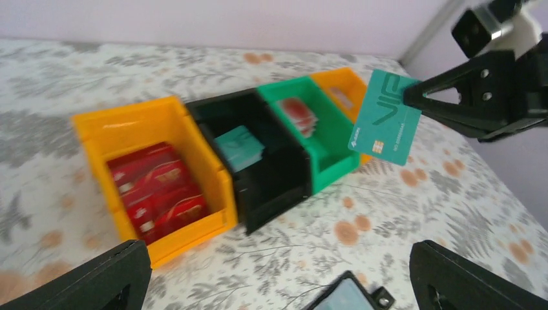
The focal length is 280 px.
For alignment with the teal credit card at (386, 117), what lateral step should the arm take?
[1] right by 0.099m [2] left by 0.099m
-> 1
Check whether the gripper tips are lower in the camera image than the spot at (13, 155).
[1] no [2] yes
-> 2
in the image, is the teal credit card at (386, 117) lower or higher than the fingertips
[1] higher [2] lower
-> 1
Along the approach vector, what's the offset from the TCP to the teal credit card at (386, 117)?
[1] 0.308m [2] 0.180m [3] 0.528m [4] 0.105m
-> 2
